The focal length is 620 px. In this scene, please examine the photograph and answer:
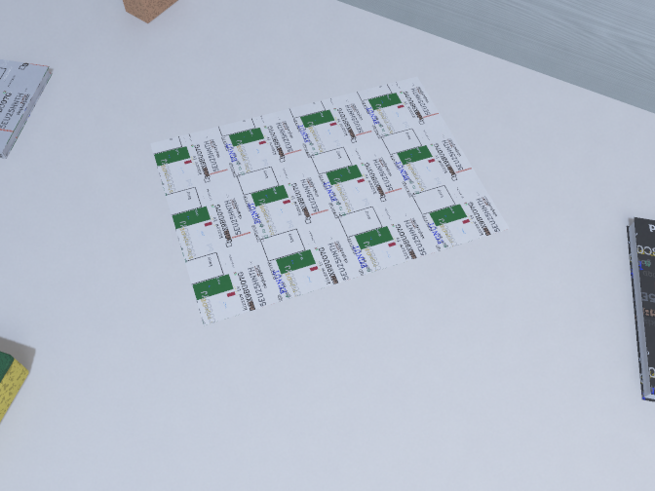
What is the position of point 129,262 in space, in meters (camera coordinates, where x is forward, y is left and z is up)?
(0.553, 0.178, -0.015)

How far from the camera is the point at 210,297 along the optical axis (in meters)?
0.539

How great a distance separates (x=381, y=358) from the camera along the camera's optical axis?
517 millimetres

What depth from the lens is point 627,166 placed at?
2.071 ft

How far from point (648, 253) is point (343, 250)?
27.6 centimetres

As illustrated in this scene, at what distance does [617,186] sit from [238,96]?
0.399m

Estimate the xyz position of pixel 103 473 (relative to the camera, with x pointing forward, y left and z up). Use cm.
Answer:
(46.2, 16.8, -17.1)

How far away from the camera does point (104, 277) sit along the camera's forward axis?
21.46 inches

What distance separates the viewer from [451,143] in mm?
637

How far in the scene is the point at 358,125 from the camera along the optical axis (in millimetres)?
645

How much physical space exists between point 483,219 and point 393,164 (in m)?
0.105

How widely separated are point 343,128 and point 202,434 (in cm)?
33.5

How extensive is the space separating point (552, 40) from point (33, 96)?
2.250ft

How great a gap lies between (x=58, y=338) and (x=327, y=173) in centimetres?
28.6

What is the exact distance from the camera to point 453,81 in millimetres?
683

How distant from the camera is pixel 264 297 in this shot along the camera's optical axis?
54.1 cm

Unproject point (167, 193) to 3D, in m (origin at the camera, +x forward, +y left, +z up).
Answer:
(0.592, 0.154, 0.050)

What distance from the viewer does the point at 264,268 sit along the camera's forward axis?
21.86 inches
